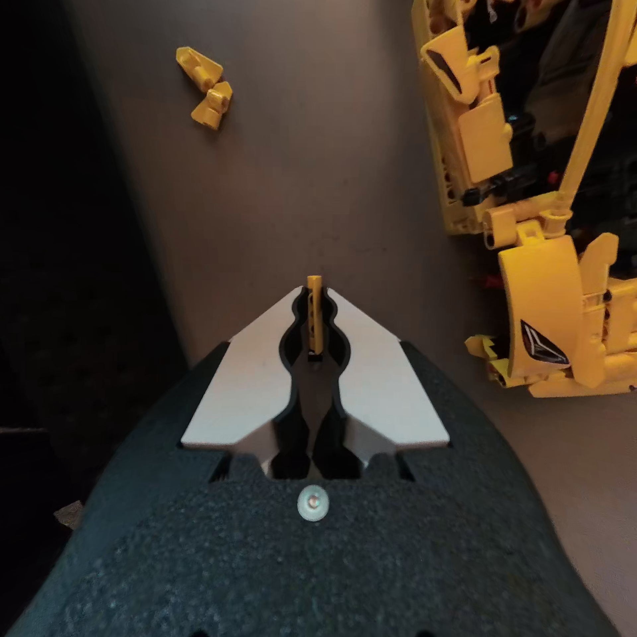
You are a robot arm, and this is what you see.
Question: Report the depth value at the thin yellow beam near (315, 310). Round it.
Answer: Roughly 14 centimetres from the viewpoint.

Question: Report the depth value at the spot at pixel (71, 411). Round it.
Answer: Roughly 16 centimetres from the viewpoint.

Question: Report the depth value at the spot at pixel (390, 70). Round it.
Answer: Roughly 13 centimetres from the viewpoint.

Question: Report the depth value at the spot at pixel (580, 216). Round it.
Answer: Roughly 10 centimetres from the viewpoint.

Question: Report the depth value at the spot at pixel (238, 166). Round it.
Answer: Roughly 14 centimetres from the viewpoint.

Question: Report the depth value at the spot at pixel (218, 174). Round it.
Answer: Roughly 14 centimetres from the viewpoint.

